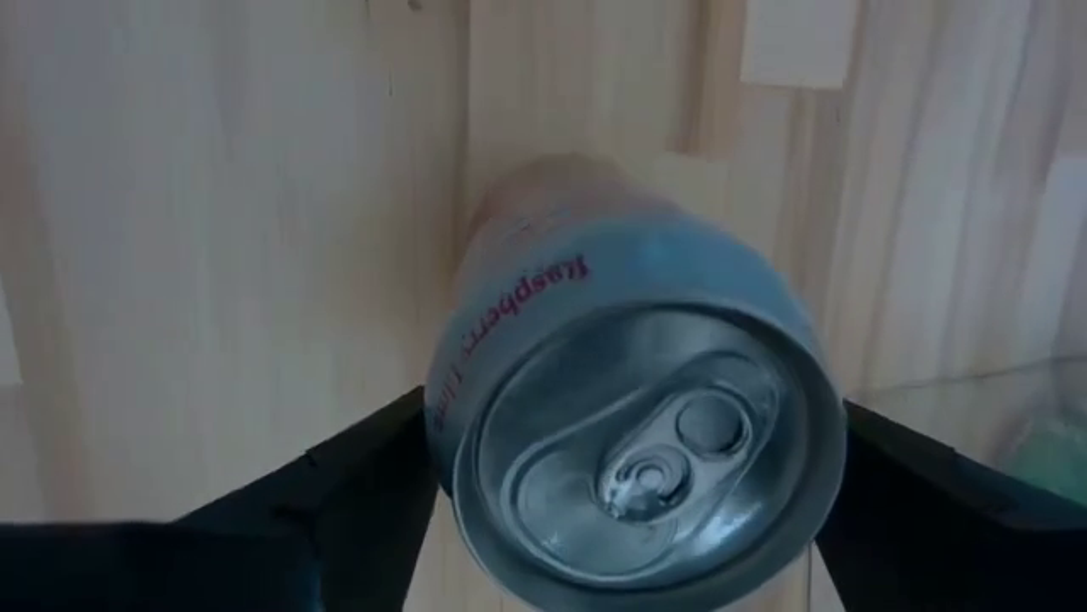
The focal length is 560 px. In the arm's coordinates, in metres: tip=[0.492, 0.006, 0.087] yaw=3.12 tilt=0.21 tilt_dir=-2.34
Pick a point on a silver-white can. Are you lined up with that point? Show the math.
Silver-white can: pixel (637, 446)
Going straight down, the gripper lands at: (603, 404)
Gap right in the picture ≈ -0.002 m
Gap up in the picture ≈ 0.006 m, after correcting for the viewing angle (in raw pixels, the point is below the landing spot)
Picture right, in the arm's axes = (cos(yaw), sin(yaw)) = (cos(3.12), sin(3.12)) = (-1.000, 0.022)
Picture up, in the arm's axes = (-sin(yaw), cos(yaw)) = (-0.022, -1.000)
Move = gap right × picture right + gap up × picture up = -0.002 × (-1.000, 0.022) + 0.006 × (-0.022, -1.000) = (0.002, -0.006) m
Goal = tip + move = (0.492, 0.006) + (0.002, -0.006) = (0.494, 0.000) m
Distance to move = √(0.002² + (-0.006)²) = 0.006 m
Lined up (within 0.02 m)? 0.006 < 0.02, so yes
